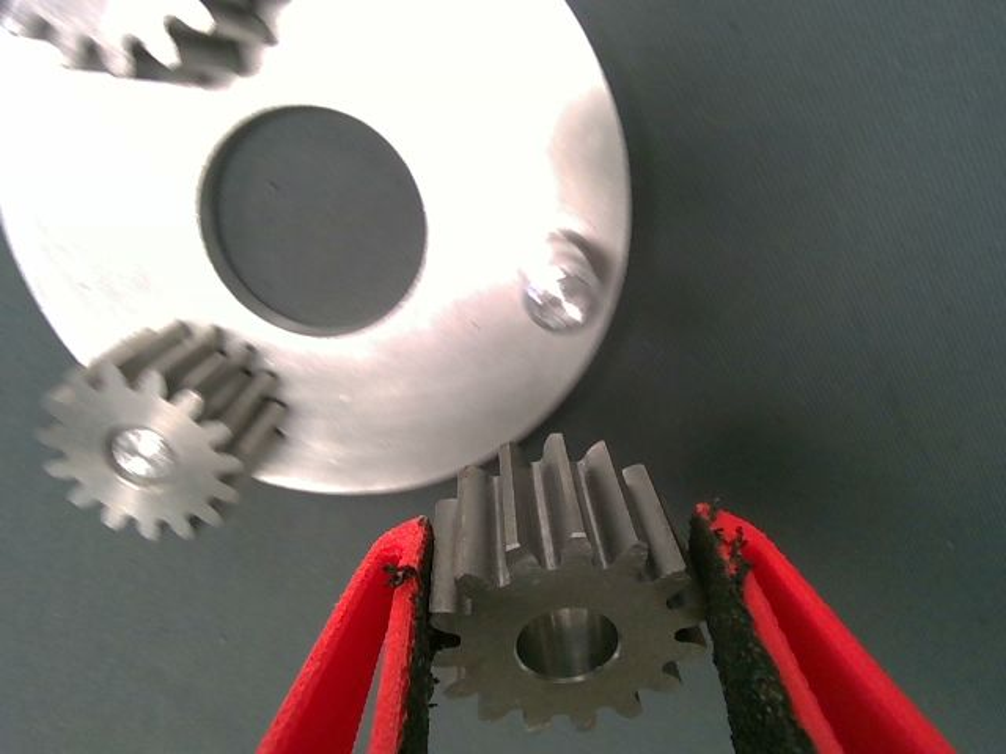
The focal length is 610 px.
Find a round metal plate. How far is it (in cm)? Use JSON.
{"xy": [488, 93], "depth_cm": 12.0}
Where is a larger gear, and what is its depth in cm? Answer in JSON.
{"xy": [568, 600], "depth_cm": 8.2}
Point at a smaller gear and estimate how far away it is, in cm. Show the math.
Location: (168, 417)
Edge pixels: (102, 511), (216, 330)
Apparent span = √((216 − 102)² + (511 − 330)²) = 214 px
Actual span ≈ 4.5 cm
Depth = focal length × actual span ÷ apparent span = 610 × 4.5 ÷ 214 = 12.8 cm
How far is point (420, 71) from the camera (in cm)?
11.8
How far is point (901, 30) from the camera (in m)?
0.123
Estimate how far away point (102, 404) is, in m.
0.117
